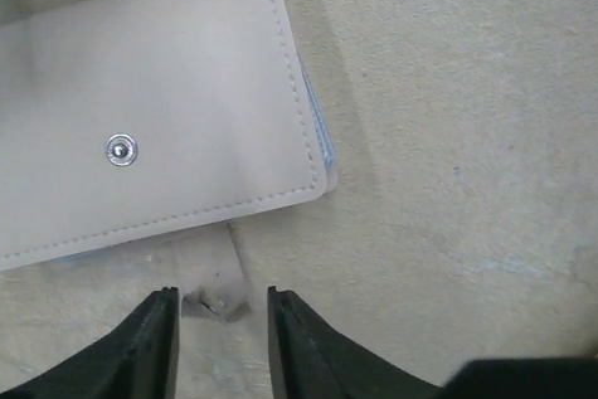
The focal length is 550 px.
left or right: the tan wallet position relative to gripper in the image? left
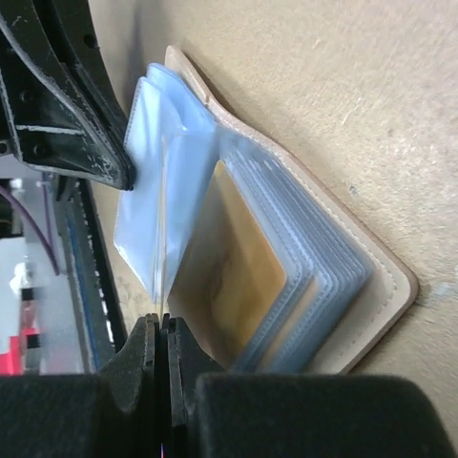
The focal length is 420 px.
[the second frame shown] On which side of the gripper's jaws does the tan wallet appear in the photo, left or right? right
